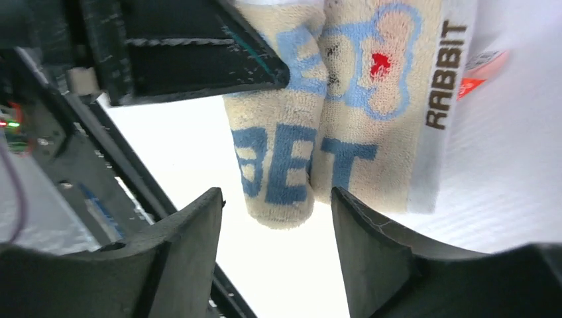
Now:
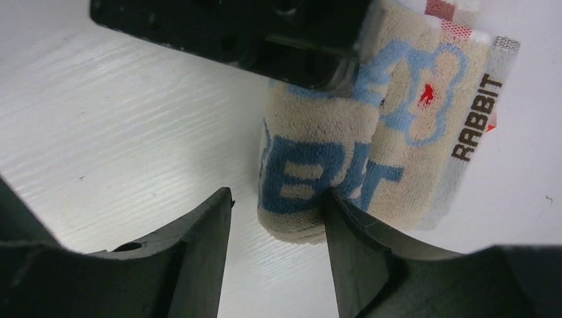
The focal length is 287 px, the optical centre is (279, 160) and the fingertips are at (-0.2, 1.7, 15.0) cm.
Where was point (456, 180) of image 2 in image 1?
[434, 153]
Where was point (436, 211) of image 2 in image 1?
[421, 190]
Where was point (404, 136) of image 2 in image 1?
[365, 112]
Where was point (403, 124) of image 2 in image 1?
[359, 99]
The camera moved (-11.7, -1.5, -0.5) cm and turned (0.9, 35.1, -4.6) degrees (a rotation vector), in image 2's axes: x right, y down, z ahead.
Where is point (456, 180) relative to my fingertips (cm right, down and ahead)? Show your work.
Same point in image 1: (434, 153)
Lens distortion: small
With the camera's turn undone = (434, 153) rotated by (-0.9, -35.1, 4.6) degrees = (245, 162)
Shift in x = 245 - 456 = -211 px
Pixels from centre = 245 - 279 = -34 px
Depth = (focal length * move right - pixels from centre * move ahead) / shift = (287 * (-11.7) - (-34) * (-0.5)) / (-211) = (-3357.9 - 17) / (-211) = -3374.9 / (-211) = 16.0 cm
Right of the camera = (x - centre x) * depth / focal length = (456 - 279) * 16.0 / 287 = 9.9 cm
Down from the camera = (y - centre y) * depth / focal length = (180 - 160) * 16.0 / 287 = 1.1 cm
From the fingertips = (right, down, depth) - fingertips = (9.9, 1.1, 16.0) - (-0.2, 1.7, 15.0) = (10.1, -0.6, 1.0) cm
Would closing now pinch that exact spot? no
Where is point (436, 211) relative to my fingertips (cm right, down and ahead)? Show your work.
Same point in image 1: (421, 190)
Lens distortion: small
With the camera's turn undone = (421, 190) rotated by (-0.9, -35.1, 4.6) degrees = (232, 195)
Shift in x = 232 - 436 = -204 px
Pixels from centre = 232 - 279 = -47 px
Depth = (focal length * move right - pixels from centre * move ahead) / shift = (287 * (-11.7) - (-47) * (-0.5)) / (-204) = (-3357.9 - 23.5) / (-204) = -3381.4 / (-204) = 16.6 cm
Right of the camera = (x - centre x) * depth / focal length = (436 - 279) * 16.6 / 287 = 9.1 cm
Down from the camera = (y - centre y) * depth / focal length = (211 - 160) * 16.6 / 287 = 2.9 cm
From the fingertips = (right, down, depth) - fingertips = (9.1, 2.9, 16.6) - (-0.2, 1.7, 15.0) = (9.3, 1.2, 1.6) cm
Would closing now pinch that exact spot? no
